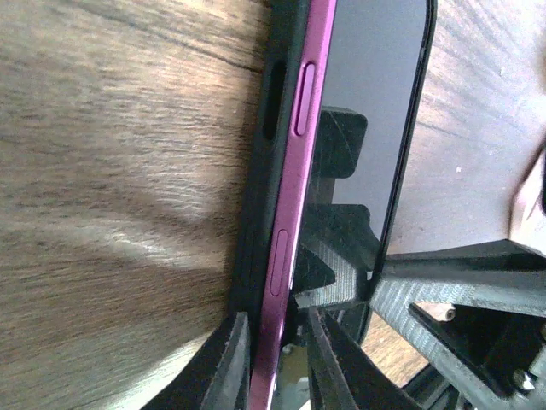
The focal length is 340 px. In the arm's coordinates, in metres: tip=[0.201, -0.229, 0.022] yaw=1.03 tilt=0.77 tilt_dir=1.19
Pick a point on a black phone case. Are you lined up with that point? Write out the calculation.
Black phone case: pixel (288, 13)
Going straight down, the gripper lands at: (278, 329)
Offset right in the image ≈ 0.013 m
Offset up in the image ≈ 0.083 m
Image right, in the arm's axes = (cos(yaw), sin(yaw)) = (cos(1.03), sin(1.03)) = (0.515, 0.857)
Image up, in the arm's axes = (-sin(yaw), cos(yaw)) = (-0.857, 0.515)
Move = offset right * image right + offset up * image up = 0.013 * (0.515, 0.857) + 0.083 * (-0.857, 0.515) = (-0.064, 0.054) m
Target = tip + move = (0.201, -0.229) + (-0.064, 0.054) = (0.137, -0.175) m
Distance to move = sqrt((-0.064)^2 + 0.054^2) = 0.084 m
Lined up (within 0.02 m)? 0.084 >= 0.02, so no
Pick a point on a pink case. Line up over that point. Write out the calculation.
Pink case: pixel (305, 111)
Going straight down, the gripper lands at: (278, 329)
Offset right in the image ≈ 0.011 m
Offset up in the image ≈ 0.059 m
Image right, in the arm's axes = (cos(yaw), sin(yaw)) = (cos(1.03), sin(1.03)) = (0.515, 0.857)
Image up, in the arm's axes = (-sin(yaw), cos(yaw)) = (-0.857, 0.515)
Move = offset right * image right + offset up * image up = 0.011 * (0.515, 0.857) + 0.059 * (-0.857, 0.515) = (-0.045, 0.040) m
Target = tip + move = (0.201, -0.229) + (-0.045, 0.040) = (0.156, -0.189) m
Distance to move = sqrt((-0.045)^2 + 0.040^2) = 0.060 m
Already lined up (within 0.02 m)? 0.060 >= 0.02, so no
